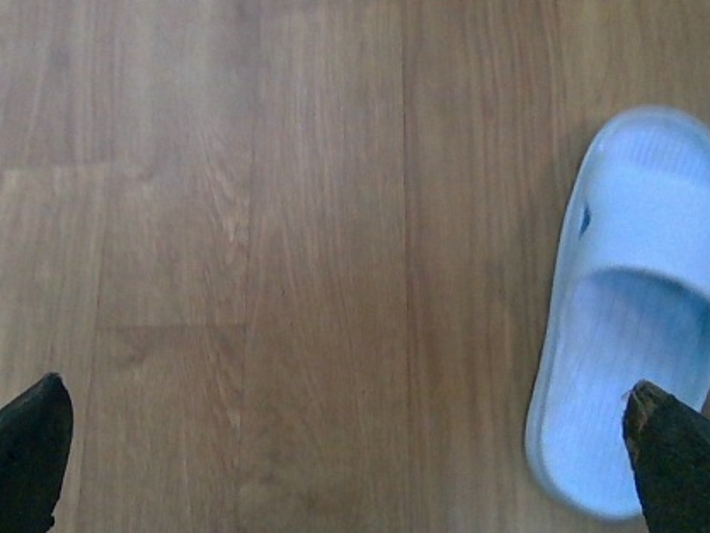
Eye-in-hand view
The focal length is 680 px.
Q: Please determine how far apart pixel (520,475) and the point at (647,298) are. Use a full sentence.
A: Pixel (520,475) and the point at (647,298) sit about 12.7 centimetres from each other.
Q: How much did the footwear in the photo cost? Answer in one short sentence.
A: I can't tell its price from the photo.
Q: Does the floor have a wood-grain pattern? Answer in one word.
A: Yes
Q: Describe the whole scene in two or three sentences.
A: A light blue slip-on sandal with a wide strap rests on a brown wood-look floor, toward the right side of the view. Dark gripper fingers poke in at the lower left and lower right corners. The rest of the floor in view is bare.
